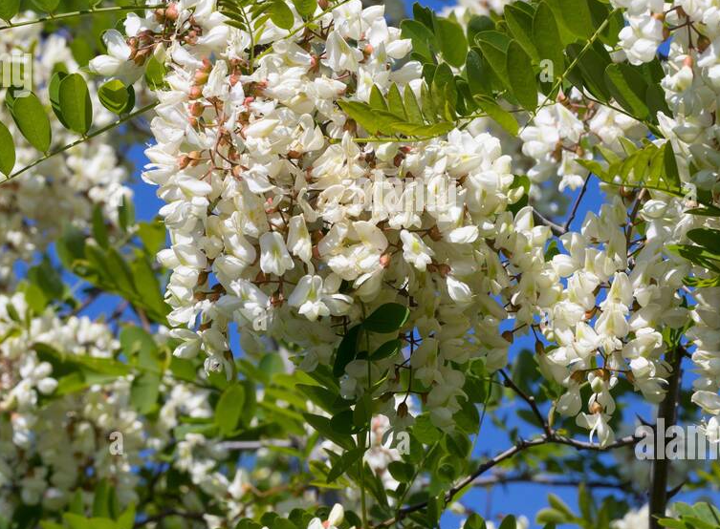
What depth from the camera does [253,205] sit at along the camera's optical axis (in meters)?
1.57

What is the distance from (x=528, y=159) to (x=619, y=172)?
4.80 feet

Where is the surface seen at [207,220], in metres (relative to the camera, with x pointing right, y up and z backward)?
(-0.20, 0.06, -1.62)

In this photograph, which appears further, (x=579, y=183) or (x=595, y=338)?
(x=579, y=183)

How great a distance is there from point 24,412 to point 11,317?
251 mm

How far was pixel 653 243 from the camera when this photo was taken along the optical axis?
1.66m

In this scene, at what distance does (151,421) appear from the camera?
11.5 ft

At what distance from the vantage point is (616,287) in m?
1.67

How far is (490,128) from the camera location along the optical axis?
3.23 metres

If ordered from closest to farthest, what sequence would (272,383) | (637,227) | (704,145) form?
1. (704,145)
2. (637,227)
3. (272,383)

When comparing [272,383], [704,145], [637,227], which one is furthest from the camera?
[272,383]

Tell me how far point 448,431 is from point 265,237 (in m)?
0.58

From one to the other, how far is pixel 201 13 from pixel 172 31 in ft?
0.24

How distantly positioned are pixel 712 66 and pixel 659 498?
3.00 feet

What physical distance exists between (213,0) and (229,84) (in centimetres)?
12

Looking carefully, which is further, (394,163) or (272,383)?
(272,383)

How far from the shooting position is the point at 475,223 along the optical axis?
1645 millimetres

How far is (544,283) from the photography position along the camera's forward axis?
5.66ft

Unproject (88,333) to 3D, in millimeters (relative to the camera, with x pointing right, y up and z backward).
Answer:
(-730, -186, -3307)

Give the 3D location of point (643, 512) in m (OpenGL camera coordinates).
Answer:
(0.84, -0.74, -3.60)

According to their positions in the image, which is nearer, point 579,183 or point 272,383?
point 579,183

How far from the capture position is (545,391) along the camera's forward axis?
7.70ft

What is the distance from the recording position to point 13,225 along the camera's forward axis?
3.83 m
